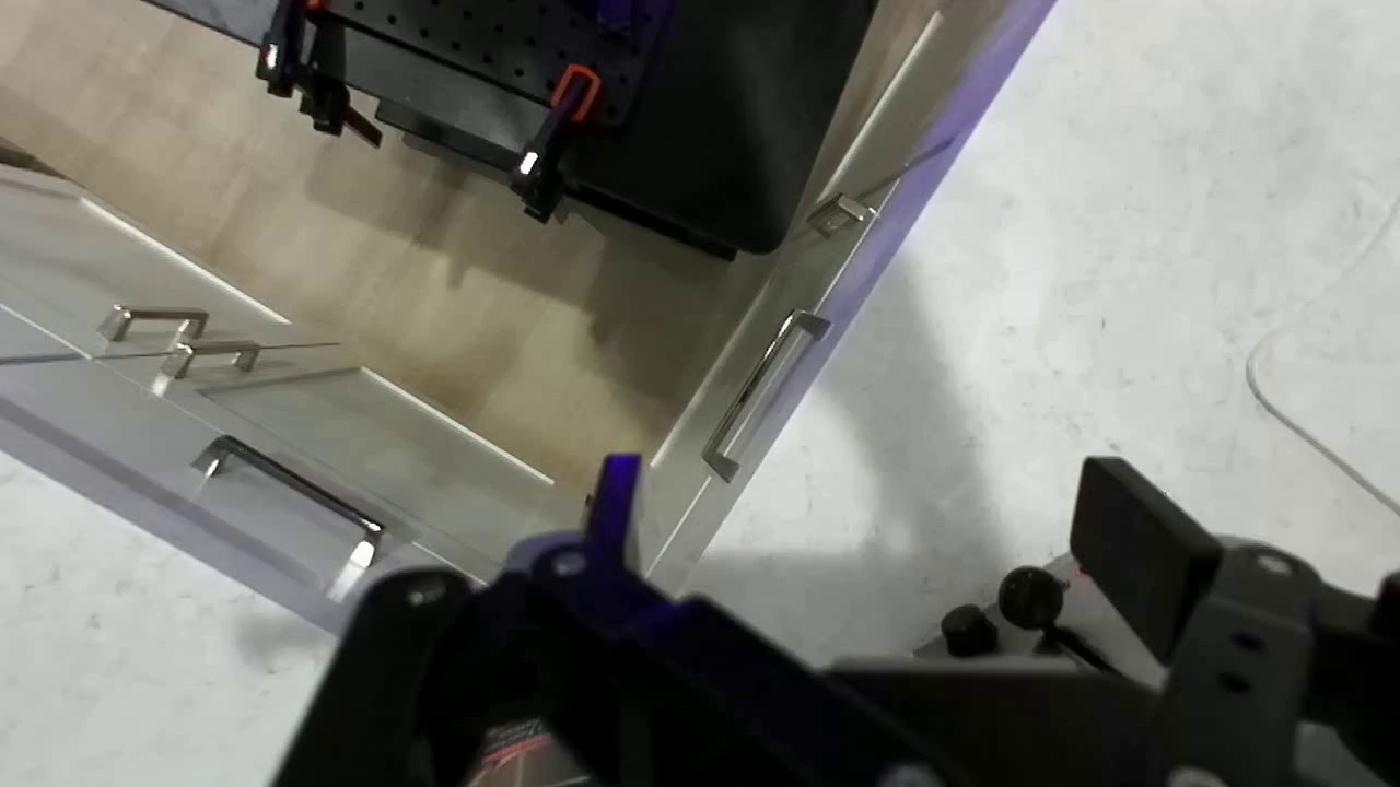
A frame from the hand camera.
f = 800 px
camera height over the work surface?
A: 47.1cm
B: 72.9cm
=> A: 47.1cm
